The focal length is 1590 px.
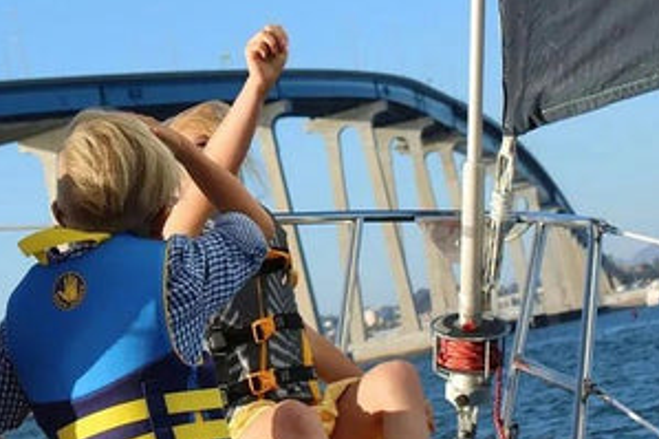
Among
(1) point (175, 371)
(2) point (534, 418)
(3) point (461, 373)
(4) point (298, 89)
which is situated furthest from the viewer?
(4) point (298, 89)

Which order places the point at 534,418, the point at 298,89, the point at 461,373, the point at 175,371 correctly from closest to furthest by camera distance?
the point at 175,371, the point at 461,373, the point at 534,418, the point at 298,89

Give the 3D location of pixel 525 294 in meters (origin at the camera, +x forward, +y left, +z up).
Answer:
(4.41, -0.54, -0.20)

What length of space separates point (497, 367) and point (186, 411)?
63.0 inches

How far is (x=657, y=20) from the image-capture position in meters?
3.34

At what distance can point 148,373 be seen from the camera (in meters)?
2.43

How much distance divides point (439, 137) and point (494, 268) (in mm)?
43048

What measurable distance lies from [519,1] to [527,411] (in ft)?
38.0

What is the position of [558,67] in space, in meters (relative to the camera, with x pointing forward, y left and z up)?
(3.55, -0.51, 0.34)

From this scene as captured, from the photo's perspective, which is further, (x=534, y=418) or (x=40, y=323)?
(x=534, y=418)

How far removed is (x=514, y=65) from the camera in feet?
12.0

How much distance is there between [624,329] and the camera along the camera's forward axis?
53.4 meters

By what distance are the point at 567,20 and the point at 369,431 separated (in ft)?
3.30

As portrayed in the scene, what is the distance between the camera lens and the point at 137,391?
243 centimetres

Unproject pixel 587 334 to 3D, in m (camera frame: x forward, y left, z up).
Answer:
(3.87, -0.62, -0.27)

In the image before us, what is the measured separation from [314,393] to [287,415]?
0.54 meters

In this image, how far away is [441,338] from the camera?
3944mm

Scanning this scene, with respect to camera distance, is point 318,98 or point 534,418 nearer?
point 534,418

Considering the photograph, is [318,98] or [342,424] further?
[318,98]

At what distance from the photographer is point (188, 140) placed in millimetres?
3176

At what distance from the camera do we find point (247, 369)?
3.29 metres

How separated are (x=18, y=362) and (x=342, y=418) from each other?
946mm

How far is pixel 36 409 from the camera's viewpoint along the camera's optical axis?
2521mm
